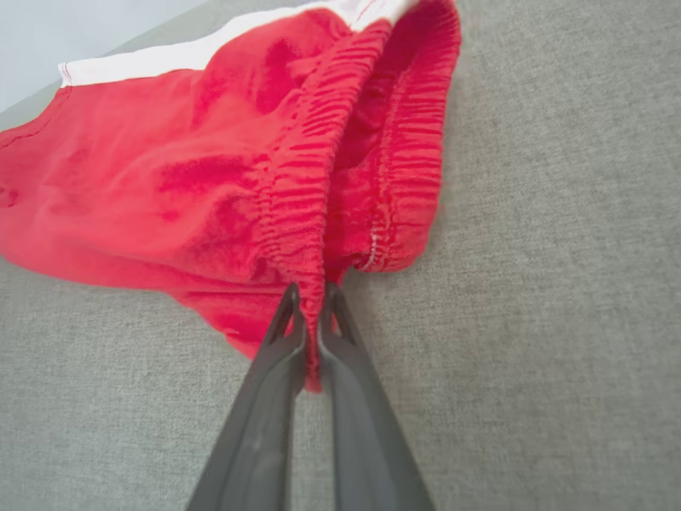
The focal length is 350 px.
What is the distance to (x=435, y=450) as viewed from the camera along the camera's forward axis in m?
0.098

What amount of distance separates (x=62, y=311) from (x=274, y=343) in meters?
0.150

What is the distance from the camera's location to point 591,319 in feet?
0.317

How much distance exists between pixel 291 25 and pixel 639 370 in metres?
0.151

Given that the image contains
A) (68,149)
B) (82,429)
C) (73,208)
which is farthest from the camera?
(68,149)

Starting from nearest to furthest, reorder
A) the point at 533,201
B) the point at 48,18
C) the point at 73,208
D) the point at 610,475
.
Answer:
the point at 610,475 → the point at 533,201 → the point at 73,208 → the point at 48,18

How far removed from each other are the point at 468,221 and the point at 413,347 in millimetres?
45

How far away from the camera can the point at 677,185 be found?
101mm

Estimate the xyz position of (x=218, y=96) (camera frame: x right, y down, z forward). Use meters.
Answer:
(-0.056, -0.072, 0.154)

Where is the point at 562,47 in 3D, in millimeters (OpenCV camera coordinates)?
(84, -79, 132)

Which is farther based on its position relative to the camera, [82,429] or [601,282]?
[82,429]

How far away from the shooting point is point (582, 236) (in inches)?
4.11

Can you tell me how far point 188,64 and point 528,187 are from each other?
0.191m

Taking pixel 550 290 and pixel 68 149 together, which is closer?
pixel 550 290

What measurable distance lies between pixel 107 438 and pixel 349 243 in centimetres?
12.4

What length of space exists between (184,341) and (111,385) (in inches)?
1.53

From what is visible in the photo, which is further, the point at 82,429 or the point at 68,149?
the point at 68,149

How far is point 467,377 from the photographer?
0.101 meters

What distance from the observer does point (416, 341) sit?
10.8 centimetres

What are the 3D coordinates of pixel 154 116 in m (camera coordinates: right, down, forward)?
(-0.102, -0.076, 0.184)

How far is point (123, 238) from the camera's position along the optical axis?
0.445 ft

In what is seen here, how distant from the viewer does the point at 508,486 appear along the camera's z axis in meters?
0.091

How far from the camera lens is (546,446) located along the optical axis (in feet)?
0.298
